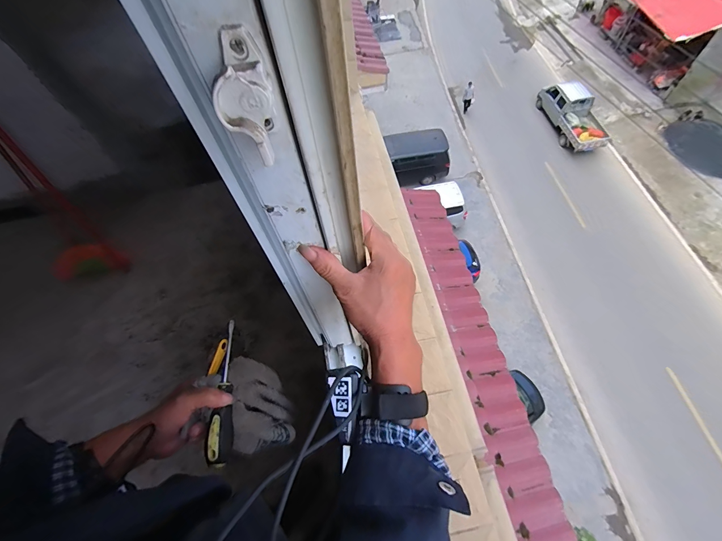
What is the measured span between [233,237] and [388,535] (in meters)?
1.596

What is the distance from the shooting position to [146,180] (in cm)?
184.2

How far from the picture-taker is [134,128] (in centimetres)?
167.8

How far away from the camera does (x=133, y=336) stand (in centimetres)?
150.5

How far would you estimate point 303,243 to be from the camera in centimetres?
33.6

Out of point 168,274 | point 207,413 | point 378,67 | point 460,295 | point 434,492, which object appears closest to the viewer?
point 434,492

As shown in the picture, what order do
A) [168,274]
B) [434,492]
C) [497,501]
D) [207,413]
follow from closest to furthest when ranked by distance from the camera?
1. [434,492]
2. [207,413]
3. [497,501]
4. [168,274]

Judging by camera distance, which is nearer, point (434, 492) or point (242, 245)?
point (434, 492)

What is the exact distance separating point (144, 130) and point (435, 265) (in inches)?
62.46

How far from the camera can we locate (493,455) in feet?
3.780

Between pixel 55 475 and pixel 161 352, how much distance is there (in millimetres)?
1211

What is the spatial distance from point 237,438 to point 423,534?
0.326 metres

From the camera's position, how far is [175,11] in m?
0.161

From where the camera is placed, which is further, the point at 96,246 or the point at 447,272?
the point at 96,246

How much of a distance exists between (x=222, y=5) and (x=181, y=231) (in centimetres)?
186.4

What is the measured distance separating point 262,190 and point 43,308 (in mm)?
2172

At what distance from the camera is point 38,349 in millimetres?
1519

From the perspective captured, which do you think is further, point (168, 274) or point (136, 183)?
point (136, 183)

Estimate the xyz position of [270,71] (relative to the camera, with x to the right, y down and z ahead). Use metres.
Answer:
(-0.050, -0.111, 0.189)

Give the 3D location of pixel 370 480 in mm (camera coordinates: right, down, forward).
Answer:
(8, 182, 289)

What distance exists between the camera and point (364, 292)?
34.1 centimetres

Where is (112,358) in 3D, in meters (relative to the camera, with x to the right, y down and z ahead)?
(-1.069, 0.379, 1.454)

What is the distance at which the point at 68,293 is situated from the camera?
1.734 metres
